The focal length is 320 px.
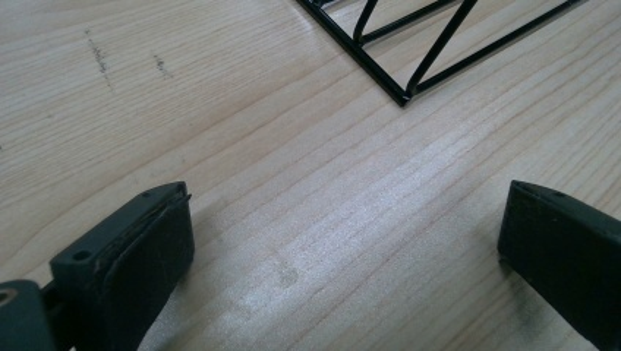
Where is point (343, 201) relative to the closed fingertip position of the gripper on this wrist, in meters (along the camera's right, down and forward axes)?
(0.001, 0.001, -0.007)

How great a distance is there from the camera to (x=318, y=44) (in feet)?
0.452

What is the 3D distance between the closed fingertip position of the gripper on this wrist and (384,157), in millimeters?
22

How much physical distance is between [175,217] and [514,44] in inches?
5.96

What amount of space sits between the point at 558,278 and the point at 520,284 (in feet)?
0.084

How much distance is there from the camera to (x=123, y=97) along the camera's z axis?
0.127 meters

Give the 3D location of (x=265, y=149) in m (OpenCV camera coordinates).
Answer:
(-0.016, -0.009, 0.115)

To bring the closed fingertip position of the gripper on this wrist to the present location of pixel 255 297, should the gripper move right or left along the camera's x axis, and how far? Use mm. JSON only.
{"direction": "left", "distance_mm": 26}

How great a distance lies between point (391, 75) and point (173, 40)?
0.316ft

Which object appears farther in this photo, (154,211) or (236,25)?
(236,25)

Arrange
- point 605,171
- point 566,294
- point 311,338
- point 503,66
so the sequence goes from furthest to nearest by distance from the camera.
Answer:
point 503,66
point 605,171
point 311,338
point 566,294

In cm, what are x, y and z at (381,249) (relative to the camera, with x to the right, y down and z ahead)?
(2.2, 2.3, 9.9)

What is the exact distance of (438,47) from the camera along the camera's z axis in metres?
0.123

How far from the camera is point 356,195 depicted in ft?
0.352

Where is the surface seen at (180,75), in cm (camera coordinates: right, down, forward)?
(-5.4, -4.2, 13.1)

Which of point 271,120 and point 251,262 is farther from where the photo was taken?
point 271,120

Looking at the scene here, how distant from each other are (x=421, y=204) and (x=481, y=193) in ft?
0.069

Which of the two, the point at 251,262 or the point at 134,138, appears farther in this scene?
the point at 134,138

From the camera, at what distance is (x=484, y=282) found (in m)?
0.094

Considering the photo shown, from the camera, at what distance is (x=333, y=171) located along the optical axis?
111 mm

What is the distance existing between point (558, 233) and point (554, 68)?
0.096 m

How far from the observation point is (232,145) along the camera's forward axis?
4.59 inches

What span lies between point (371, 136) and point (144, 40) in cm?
10.9

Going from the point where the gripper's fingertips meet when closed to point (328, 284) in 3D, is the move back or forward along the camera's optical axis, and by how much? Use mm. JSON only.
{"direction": "back", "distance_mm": 19}

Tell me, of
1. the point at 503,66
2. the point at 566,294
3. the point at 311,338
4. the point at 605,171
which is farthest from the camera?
the point at 503,66

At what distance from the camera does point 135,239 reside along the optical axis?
63 millimetres

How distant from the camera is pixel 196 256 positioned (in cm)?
9.9
